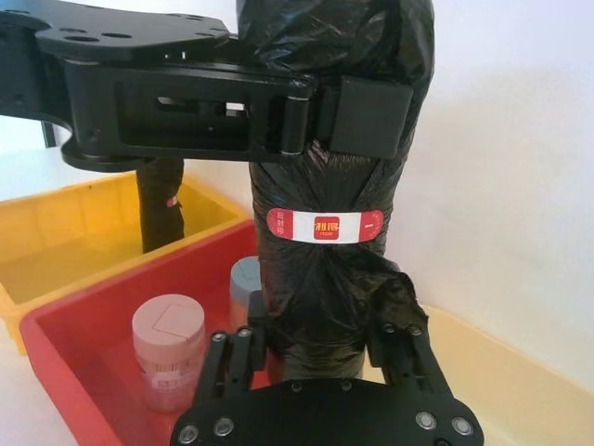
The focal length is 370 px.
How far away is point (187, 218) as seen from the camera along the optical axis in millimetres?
483

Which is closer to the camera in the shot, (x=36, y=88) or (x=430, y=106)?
(x=36, y=88)

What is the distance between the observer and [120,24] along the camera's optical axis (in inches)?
3.74

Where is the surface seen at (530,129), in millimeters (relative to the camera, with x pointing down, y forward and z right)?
(-52, 202, 132)

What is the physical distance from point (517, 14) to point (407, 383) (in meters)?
0.185

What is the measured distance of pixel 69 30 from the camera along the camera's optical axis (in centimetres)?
8.3

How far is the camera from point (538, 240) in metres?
0.228

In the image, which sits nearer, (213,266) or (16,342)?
(16,342)

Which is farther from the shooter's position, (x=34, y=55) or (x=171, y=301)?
(x=171, y=301)

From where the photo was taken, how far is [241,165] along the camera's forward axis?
16.74 inches

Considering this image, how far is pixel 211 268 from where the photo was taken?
38.2 centimetres

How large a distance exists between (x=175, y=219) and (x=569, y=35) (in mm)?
374

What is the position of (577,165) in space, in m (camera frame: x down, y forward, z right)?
(-0.031, 0.195, 0.152)

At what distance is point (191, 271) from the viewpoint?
1.188 ft

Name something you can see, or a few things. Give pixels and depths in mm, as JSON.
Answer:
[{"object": "small red-and-white label", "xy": [324, 226], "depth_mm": 121}]

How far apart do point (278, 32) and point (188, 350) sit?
0.224m

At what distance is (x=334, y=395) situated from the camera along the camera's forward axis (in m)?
0.111

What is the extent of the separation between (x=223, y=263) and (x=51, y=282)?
18.5 centimetres
